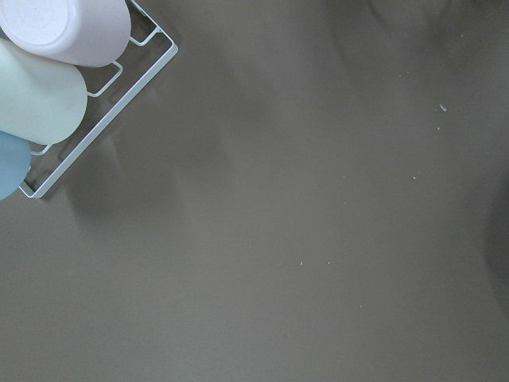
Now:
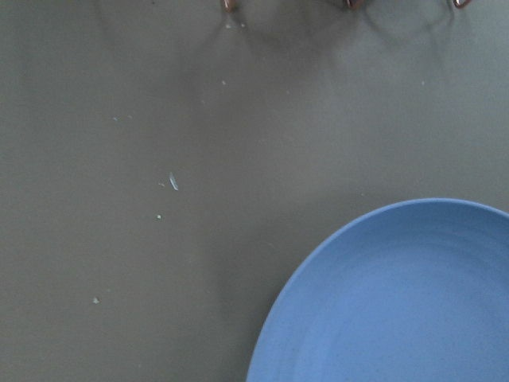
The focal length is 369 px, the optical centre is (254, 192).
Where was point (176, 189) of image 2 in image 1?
[445, 110]
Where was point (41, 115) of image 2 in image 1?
[359, 83]
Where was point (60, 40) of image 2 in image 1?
[356, 35]
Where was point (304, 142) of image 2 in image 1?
out of view
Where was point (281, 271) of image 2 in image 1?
out of view
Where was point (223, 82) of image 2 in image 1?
[462, 35]
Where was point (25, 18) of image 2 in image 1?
[333, 26]
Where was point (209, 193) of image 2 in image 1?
[465, 109]
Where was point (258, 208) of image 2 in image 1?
[498, 113]
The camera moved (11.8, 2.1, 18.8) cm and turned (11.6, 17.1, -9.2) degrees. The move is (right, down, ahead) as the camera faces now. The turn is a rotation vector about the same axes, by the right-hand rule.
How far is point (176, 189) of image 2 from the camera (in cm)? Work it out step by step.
Match in image 1: (445, 110)
Lens distortion: small
Without the rotation = (445, 110) rotated by (-11.6, -17.1, 9.2) degrees = (323, 210)
Parallax in x = 323 − 176 = 147 px
Pixels from centre = 323 − 254 = 69 px
Depth = (focal length × move right − pixels from centre × move ahead) / parallax = (369 × 11.8 − 69 × 18.8) / 147 = (4354.2 − 1297.2) / 147 = 3057 / 147 = 20.8 cm
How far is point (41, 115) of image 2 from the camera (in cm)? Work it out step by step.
Match in image 1: (359, 83)
Lens distortion: small
Without the rotation = (359, 83) rotated by (-11.6, -17.1, 9.2) degrees = (254, 172)
Parallax in x = 254 − 41 = 213 px
Pixels from centre = 254 − 254 = 0 px
Depth = (focal length × move right − pixels from centre × move ahead) / parallax = (369 × 11.8 − 0 × 18.8) / 213 = (4354.2 − 0) / 213 = 4354.2 / 213 = 20.4 cm
